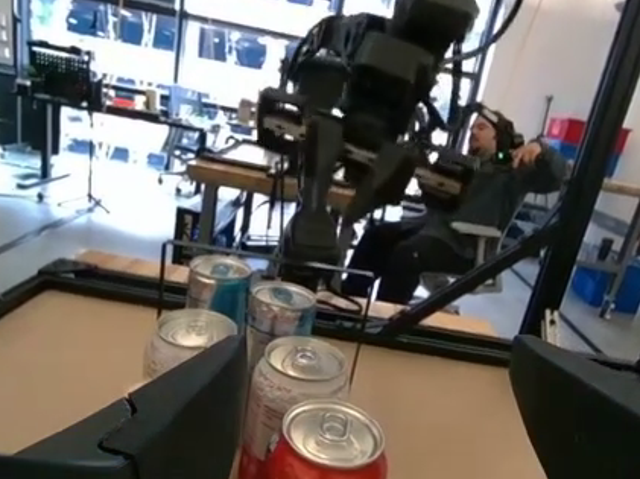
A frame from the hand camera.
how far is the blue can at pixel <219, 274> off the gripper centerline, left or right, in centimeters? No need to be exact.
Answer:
11 cm to the left
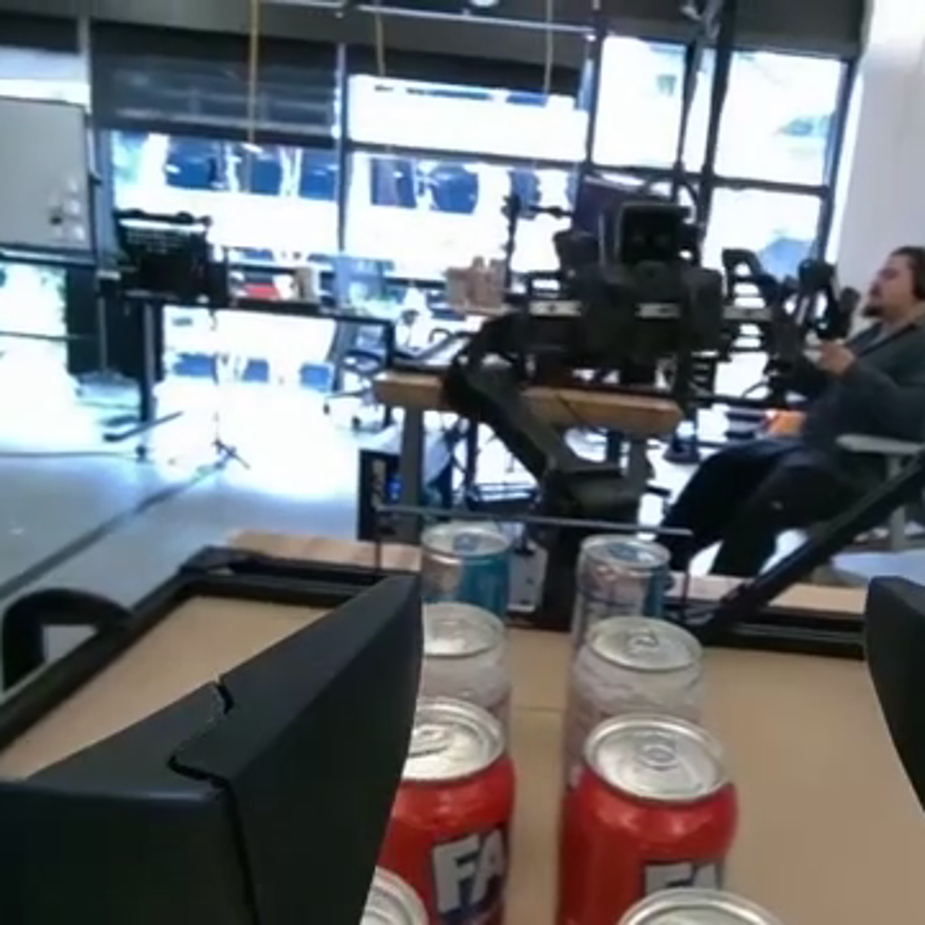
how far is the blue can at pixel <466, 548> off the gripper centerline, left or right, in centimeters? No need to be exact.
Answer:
7 cm to the left
